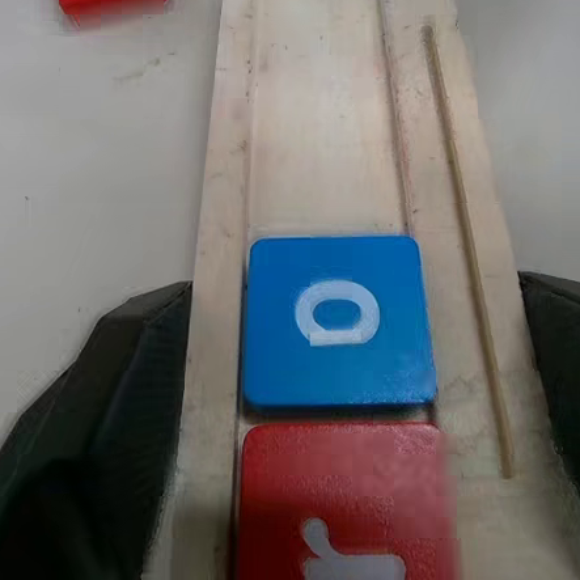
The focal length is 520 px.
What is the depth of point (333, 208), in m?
0.115
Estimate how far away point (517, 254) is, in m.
0.112
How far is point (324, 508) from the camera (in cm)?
7.8
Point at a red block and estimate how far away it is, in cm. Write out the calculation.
Location: (346, 500)
Edge pixels: (240, 501), (451, 501)
Size in the image = 451 - 240 = 211 px
Real size ≈ 3.2 cm
Distance from the camera = focal length · real size / size in the image = 520 · 3.2 / 211 = 7.9 cm
